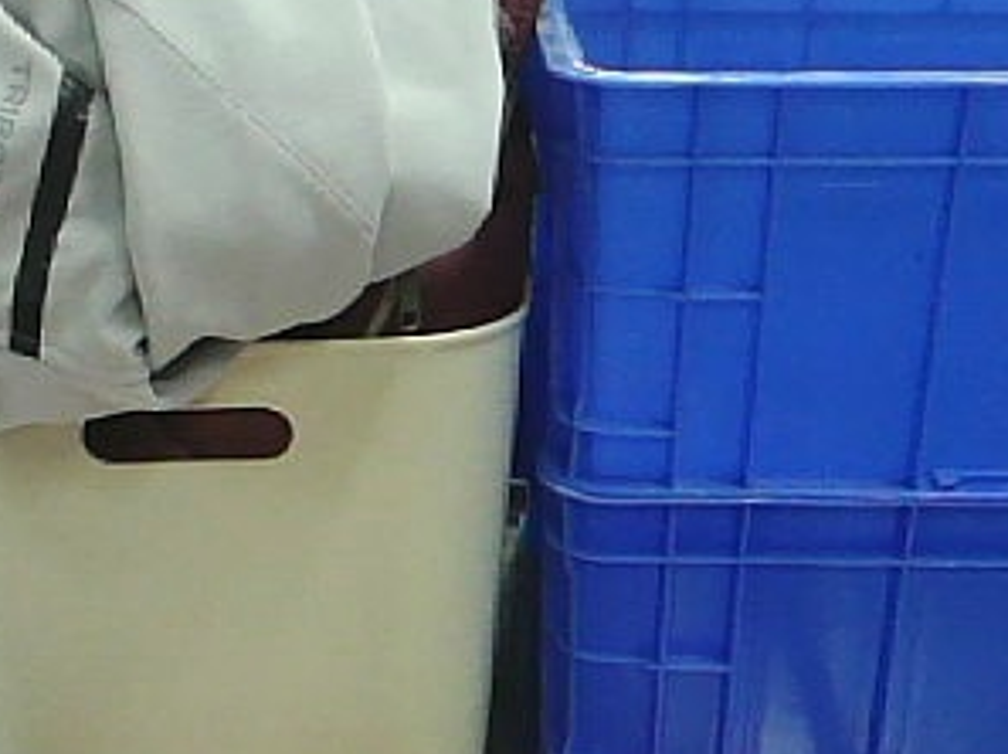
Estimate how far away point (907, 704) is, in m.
0.693
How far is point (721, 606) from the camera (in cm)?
67.4
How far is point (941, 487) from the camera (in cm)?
64.2
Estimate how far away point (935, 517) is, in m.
0.652
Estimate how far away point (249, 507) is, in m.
0.633
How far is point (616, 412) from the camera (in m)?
0.639
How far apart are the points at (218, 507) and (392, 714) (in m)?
0.114
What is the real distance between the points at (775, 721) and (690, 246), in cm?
20.8
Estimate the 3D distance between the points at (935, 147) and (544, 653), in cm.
26.0
